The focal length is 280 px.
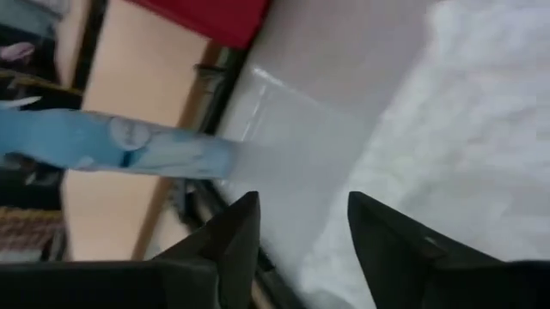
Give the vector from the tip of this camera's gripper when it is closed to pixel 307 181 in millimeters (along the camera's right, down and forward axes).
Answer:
(20, 6, 176)

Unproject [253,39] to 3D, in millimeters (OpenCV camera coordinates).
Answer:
(-33, -160, 377)

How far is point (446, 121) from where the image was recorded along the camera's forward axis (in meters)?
0.180

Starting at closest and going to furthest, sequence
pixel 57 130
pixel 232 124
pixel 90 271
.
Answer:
pixel 90 271 < pixel 57 130 < pixel 232 124

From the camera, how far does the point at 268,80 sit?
348 mm

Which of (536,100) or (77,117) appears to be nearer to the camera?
(536,100)

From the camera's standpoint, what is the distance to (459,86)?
0.176m

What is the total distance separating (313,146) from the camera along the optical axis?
28.5 centimetres

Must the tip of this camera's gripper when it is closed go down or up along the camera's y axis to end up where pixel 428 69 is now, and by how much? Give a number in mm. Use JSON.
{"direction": "up", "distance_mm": 82}

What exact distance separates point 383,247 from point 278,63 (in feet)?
0.971

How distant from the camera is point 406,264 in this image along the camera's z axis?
0.218 feet

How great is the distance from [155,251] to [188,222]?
17.0 cm

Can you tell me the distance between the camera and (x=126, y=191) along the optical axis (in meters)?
0.584

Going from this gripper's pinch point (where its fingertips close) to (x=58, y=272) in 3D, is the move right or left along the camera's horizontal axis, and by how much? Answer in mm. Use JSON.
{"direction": "left", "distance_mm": 39}

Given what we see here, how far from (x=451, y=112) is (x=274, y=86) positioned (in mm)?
207

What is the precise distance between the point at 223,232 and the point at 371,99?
206 mm

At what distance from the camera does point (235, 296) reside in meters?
0.075

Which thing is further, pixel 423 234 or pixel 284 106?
pixel 284 106

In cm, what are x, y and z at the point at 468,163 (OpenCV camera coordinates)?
(11.5, 0.4, 16.6)

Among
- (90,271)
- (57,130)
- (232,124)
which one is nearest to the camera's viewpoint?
(90,271)

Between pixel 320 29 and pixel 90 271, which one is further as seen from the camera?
pixel 320 29

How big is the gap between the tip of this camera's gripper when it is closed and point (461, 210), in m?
0.116

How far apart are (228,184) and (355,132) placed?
0.205 metres

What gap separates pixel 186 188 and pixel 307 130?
0.734 feet

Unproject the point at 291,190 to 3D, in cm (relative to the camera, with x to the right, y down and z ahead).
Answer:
(1.5, 3.5, 29.9)

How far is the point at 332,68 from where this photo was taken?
0.913ft

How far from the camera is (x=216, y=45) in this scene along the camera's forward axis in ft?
1.356
